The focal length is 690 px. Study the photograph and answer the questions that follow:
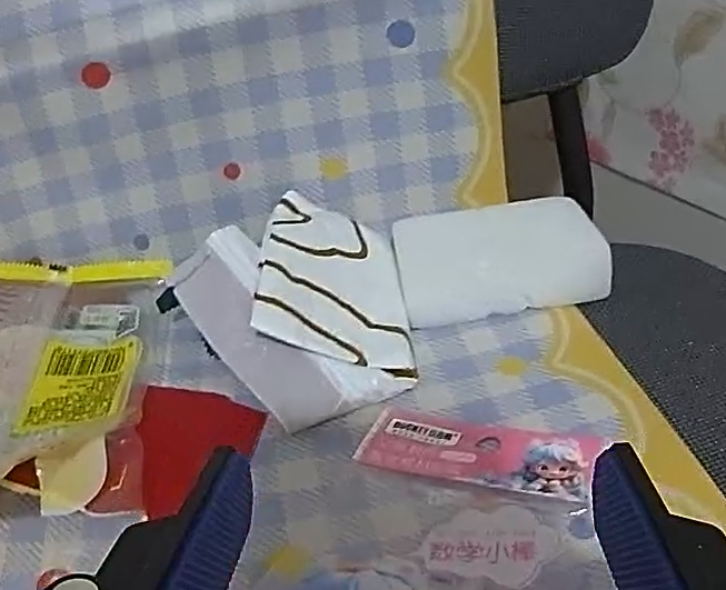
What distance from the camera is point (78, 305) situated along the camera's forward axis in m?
0.34

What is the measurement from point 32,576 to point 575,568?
187 millimetres

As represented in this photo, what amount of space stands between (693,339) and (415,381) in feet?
0.42

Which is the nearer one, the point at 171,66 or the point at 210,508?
the point at 210,508

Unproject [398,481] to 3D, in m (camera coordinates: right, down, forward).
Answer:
(0.013, 0.069, 0.246)

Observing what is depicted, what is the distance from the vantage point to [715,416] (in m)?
0.24

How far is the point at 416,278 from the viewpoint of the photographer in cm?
33.3

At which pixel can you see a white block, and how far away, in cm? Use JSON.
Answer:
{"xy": [501, 263], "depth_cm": 32.8}

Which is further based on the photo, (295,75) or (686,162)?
(686,162)

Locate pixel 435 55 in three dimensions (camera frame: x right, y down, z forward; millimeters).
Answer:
(37, -127, 347)

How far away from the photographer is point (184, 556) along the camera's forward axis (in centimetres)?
8.6

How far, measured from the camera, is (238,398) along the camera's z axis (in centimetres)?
29.4

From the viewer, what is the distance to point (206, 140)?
35.1 cm

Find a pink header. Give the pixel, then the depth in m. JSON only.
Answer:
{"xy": [506, 465], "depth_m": 0.245}

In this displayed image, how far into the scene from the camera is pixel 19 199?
0.34m

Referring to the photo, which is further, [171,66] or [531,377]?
[171,66]

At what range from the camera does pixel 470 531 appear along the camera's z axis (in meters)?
0.22

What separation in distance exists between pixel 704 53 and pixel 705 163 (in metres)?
0.09

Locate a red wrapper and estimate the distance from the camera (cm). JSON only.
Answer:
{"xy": [190, 441], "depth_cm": 26.4}

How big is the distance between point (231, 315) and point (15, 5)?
19.6 cm
